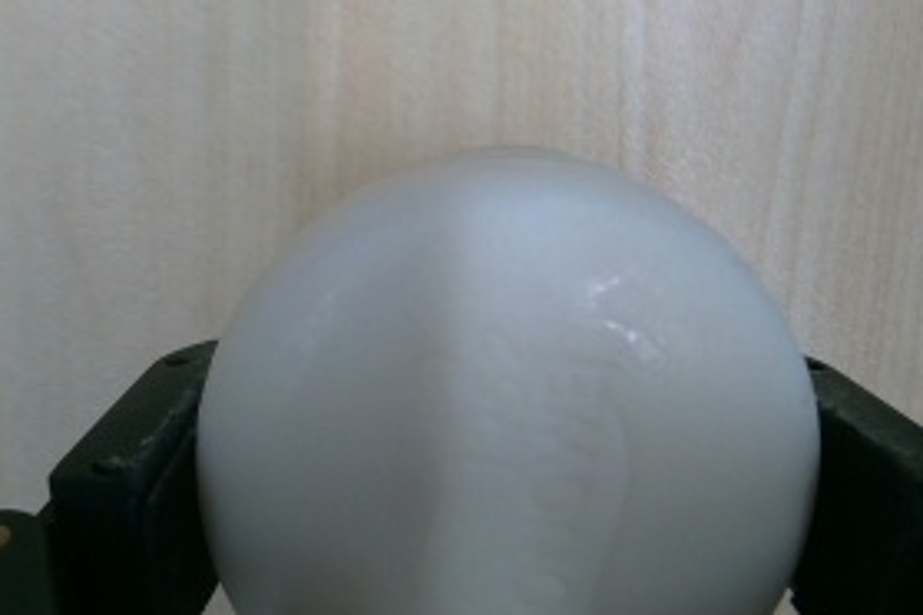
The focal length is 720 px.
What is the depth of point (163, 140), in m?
0.113
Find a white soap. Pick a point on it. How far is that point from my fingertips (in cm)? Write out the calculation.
Where the fingertips would meet: at (481, 388), depth ≈ 11.4 cm
White soap: at (511, 451), depth ≈ 6.5 cm
Ahead = object depth − fingertip depth = 6.5 − 11.4 = -4.9 cm
Right of the fingertips ≈ -0.1 cm
Down from the fingertips ≈ 0.3 cm
Straight-line distance = √(ahead² + right² + down²) = √((-4.9)² + (-0.1)² + 0.3²) = 4.9 cm
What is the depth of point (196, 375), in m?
0.084
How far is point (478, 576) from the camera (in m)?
0.067
